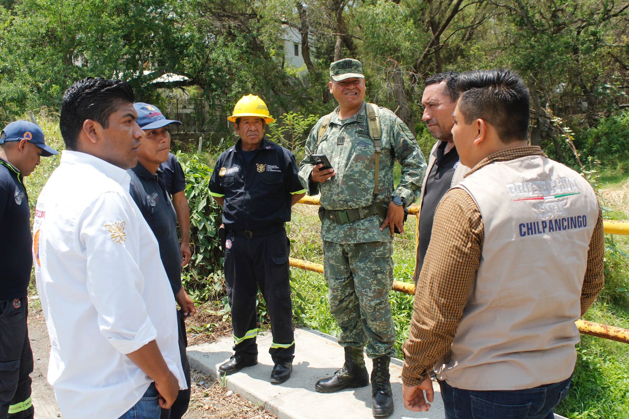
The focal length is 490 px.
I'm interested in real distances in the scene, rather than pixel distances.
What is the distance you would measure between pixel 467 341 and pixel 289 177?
97.3 inches

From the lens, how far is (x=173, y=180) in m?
4.14

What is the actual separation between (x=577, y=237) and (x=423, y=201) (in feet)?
4.26

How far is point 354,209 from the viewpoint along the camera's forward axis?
11.3 feet

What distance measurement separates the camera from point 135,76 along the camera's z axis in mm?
23734

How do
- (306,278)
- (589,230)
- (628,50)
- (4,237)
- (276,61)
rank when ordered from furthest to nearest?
(276,61) → (628,50) → (306,278) → (4,237) → (589,230)

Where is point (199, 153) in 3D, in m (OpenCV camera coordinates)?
(-3.84, -1.88, 16.56)

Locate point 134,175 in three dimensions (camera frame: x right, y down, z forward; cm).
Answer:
(-108, -20, 295)

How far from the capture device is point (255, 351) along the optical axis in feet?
13.5

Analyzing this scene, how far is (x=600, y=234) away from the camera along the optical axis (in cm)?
192

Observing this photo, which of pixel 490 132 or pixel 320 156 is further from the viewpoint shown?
pixel 320 156

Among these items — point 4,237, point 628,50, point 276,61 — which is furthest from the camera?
point 276,61

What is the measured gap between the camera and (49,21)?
2155 cm

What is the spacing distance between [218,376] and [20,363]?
4.74ft

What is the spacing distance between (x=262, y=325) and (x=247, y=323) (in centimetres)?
77

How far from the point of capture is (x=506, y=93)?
1.74 m

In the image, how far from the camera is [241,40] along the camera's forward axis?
920 inches

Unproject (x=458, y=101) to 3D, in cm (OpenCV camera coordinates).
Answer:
(54, -40, 186)

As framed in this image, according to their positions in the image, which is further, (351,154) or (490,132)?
(351,154)

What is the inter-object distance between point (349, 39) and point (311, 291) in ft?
55.8

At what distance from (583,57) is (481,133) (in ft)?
54.0

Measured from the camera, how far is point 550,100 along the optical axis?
1620 cm

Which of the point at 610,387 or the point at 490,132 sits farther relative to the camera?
the point at 610,387
